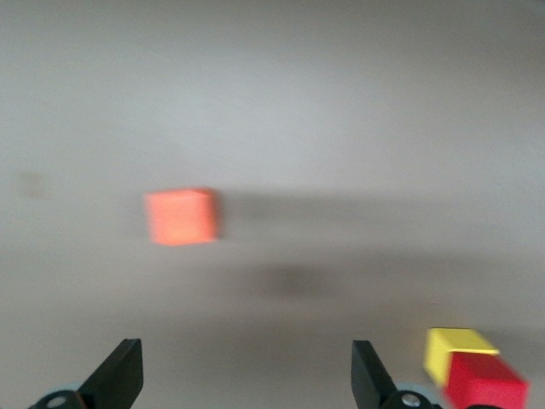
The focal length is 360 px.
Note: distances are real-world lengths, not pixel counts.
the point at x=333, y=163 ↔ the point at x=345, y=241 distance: 87mm.
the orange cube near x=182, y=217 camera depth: 346mm.
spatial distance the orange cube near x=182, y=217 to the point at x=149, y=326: 154mm.
